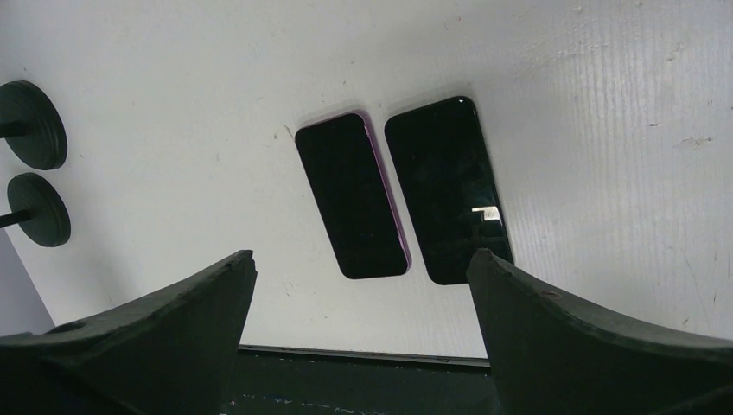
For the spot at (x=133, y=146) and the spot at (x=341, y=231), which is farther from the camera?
the spot at (x=133, y=146)
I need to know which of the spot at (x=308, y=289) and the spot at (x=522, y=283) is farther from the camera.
the spot at (x=308, y=289)
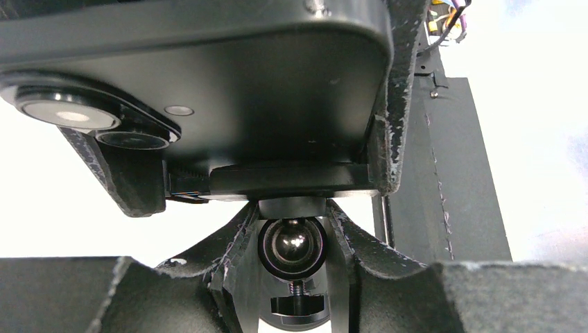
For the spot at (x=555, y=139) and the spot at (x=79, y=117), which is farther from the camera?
the spot at (x=555, y=139)
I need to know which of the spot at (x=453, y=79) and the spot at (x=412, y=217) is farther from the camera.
the spot at (x=453, y=79)
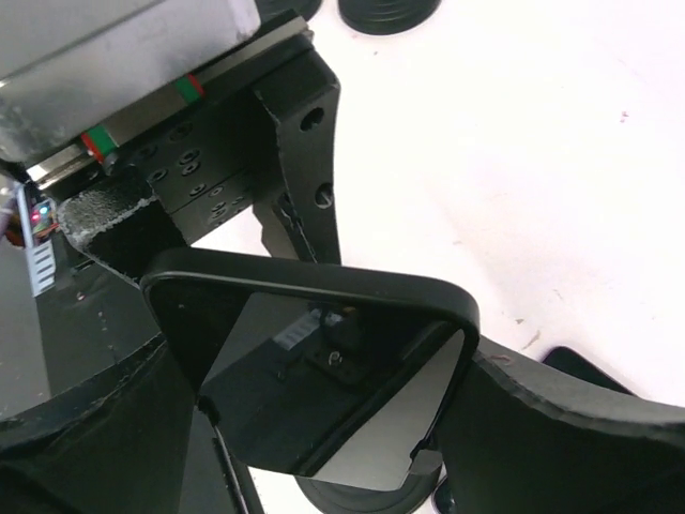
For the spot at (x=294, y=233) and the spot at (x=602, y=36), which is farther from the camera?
the spot at (x=602, y=36)
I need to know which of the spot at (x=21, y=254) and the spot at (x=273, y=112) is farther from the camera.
the spot at (x=21, y=254)
